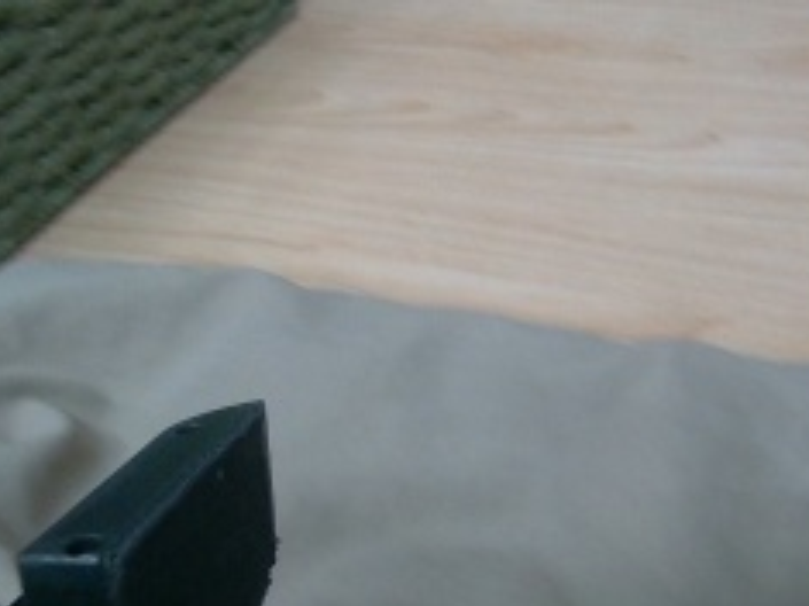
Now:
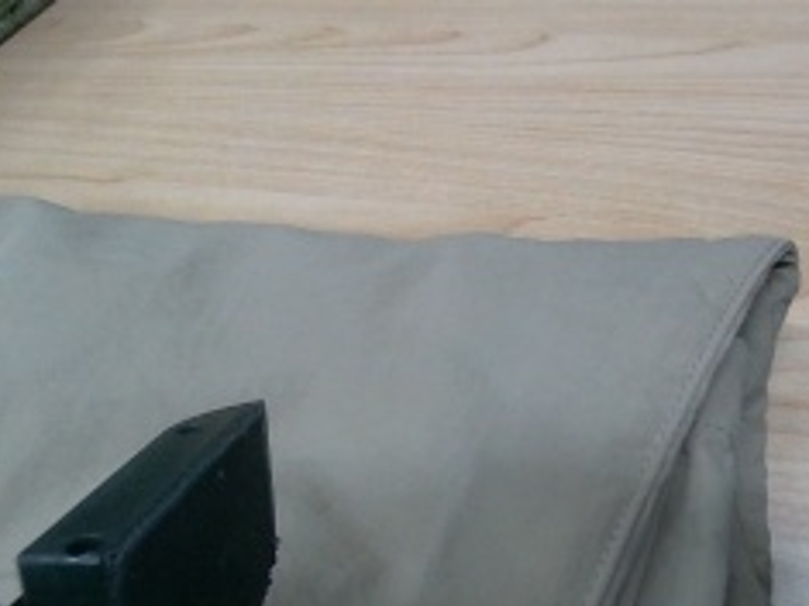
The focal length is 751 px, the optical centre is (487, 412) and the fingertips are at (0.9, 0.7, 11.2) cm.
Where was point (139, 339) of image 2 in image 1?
[373, 418]
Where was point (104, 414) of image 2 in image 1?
[347, 489]
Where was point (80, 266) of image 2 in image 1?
[312, 342]
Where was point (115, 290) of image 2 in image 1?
[345, 368]
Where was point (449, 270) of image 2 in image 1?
[665, 374]
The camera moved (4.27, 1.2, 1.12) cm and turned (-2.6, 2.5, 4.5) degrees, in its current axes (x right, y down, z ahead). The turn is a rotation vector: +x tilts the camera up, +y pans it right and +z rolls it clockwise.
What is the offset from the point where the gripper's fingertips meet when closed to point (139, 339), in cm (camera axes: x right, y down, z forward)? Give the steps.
In image 1: (373, 418)
Lens distortion: small
With the camera's turn undone = (373, 418) rotated by (2.6, -2.5, -4.5) degrees = (339, 394)
Parallax in x = 339 - 139 = 200 px
Pixels from centre = 339 - 487 = -148 px
Depth = (focal length * move right - pixels from centre * move ahead) / parallax = (751 * 4.27 - (-148) * 1.12) / 200 = (3206.77 - (-165.76)) / 200 = 3372.53 / 200 = 16.9 cm
Right of the camera = (x - centre x) * depth / focal length = (139 - 487) * 16.9 / 751 = -7.8 cm
Down from the camera = (y - centre y) * depth / focal length = (339 - 412) * 16.9 / 751 = -1.6 cm
From the fingertips = (right, down, depth) - fingertips = (-7.8, -1.6, 16.9) - (0.9, 0.7, 11.2) = (-8.7, -2.3, 5.7) cm
Between the fingers? no
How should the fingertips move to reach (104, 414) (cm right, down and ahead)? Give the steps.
In image 1: (347, 489)
Lens distortion: small
With the camera's turn undone = (347, 489) rotated by (2.6, -2.5, -4.5) degrees = (319, 467)
Parallax in x = 319 - 104 = 215 px
Pixels from centre = 319 - 487 = -168 px
Depth = (focal length * move right - pixels from centre * move ahead) / parallax = (751 * 4.27 - (-168) * 1.12) / 215 = (3206.77 - (-188.16)) / 215 = 3394.93 / 215 = 15.8 cm
Right of the camera = (x - centre x) * depth / focal length = (104 - 487) * 15.8 / 751 = -8.1 cm
Down from the camera = (y - centre y) * depth / focal length = (414 - 412) * 15.8 / 751 = 0.0 cm
From the fingertips = (right, down, depth) - fingertips = (-8.1, 0.0, 15.8) - (0.9, 0.7, 11.2) = (-9.0, -0.7, 4.6) cm
Between the fingers? no
